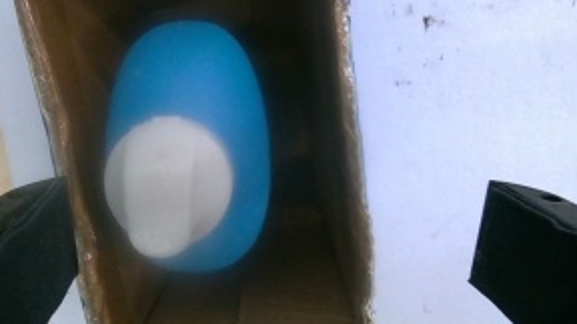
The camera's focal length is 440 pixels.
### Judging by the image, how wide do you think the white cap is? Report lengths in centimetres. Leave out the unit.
3.1

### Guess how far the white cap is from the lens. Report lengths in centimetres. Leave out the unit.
10.0

